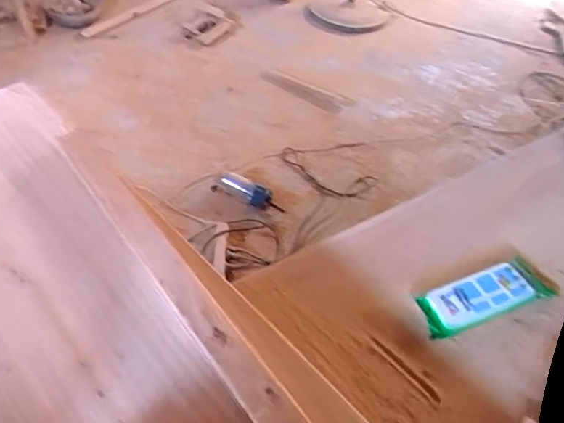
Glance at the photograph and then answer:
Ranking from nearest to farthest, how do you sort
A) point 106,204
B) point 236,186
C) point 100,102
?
point 106,204 < point 236,186 < point 100,102

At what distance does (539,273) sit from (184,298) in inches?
26.07

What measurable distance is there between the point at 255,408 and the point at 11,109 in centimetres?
77.9

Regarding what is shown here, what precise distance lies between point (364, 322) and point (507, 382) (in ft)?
0.759

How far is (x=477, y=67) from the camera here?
251.8 cm

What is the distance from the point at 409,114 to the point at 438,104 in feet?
0.503

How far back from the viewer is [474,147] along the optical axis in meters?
2.016

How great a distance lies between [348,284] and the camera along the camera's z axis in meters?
0.871

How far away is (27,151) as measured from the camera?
88.7cm

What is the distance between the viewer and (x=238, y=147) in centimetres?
200.7

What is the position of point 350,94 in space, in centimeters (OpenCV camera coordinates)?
(31.8, -54.4, 229.1)

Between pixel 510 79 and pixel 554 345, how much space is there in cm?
194.4

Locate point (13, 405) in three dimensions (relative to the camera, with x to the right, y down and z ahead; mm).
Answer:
(-316, 228, 585)

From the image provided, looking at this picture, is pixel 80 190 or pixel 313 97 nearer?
pixel 80 190

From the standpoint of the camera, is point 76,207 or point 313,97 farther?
point 313,97

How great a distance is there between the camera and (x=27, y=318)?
2.154ft

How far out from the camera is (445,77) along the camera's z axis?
2.376 meters

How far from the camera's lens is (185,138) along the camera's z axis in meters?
1.936

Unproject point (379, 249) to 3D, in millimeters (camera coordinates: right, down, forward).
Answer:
(197, 76, 991)

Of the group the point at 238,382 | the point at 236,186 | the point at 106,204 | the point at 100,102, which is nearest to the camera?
the point at 238,382

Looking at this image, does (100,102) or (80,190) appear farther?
(100,102)

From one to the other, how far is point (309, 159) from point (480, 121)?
2.748 ft

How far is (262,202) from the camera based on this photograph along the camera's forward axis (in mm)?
1678
